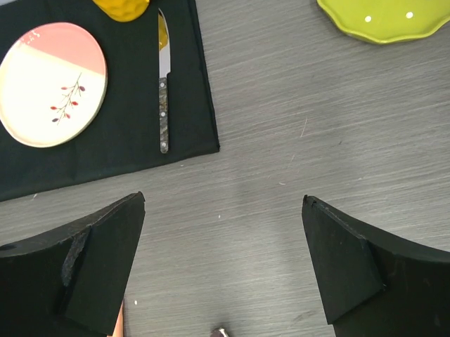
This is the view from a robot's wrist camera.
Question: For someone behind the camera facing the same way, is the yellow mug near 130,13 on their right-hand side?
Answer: no

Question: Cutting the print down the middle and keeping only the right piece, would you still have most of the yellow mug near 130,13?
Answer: no

